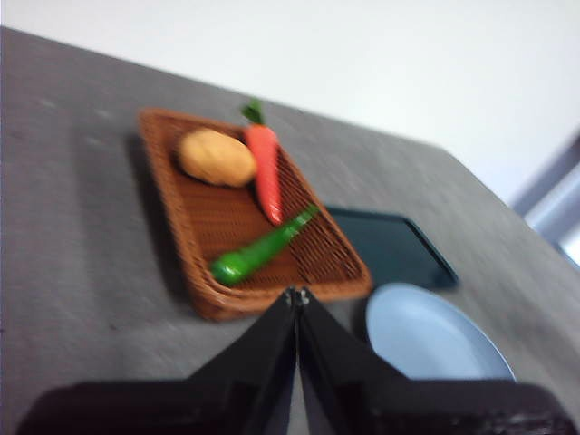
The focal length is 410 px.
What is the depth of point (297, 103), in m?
0.895
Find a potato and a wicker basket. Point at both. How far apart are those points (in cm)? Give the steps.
Potato: at (216, 157), depth ≈ 47.3 cm
Wicker basket: at (200, 273), depth ≈ 32.1 cm
Offset in the image plane ≈ 11.5 cm
Depth offset = 47.3 - 32.1 = 15.2 cm
Straight-line distance = √(offset in the image plane² + depth offset²) = √(11.5² + 15.2²) = 19.1 cm
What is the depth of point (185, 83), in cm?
72.2
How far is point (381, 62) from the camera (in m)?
0.900
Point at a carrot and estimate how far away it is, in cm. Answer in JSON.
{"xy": [265, 163], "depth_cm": 51.4}
